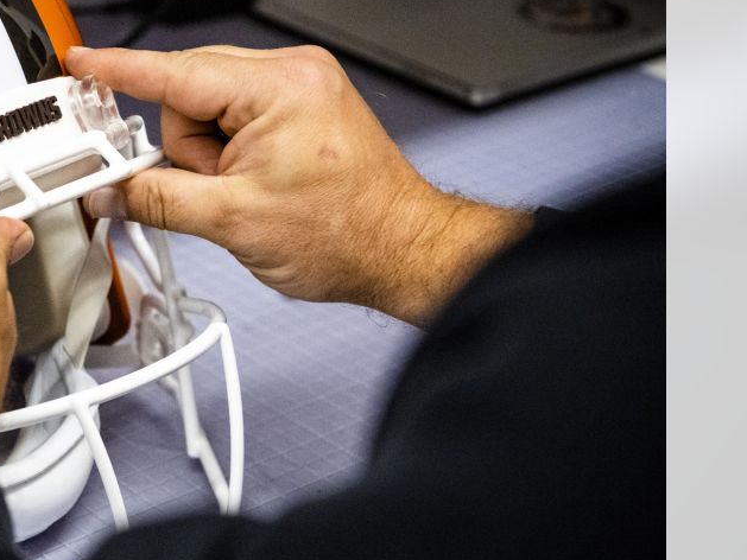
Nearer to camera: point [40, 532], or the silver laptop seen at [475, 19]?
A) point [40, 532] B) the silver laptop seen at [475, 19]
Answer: A)
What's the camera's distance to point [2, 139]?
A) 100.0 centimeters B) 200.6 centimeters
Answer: A)
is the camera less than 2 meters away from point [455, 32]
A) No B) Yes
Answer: B)
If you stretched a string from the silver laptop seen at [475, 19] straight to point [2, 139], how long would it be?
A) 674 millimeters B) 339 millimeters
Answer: A)
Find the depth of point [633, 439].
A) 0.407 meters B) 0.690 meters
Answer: B)
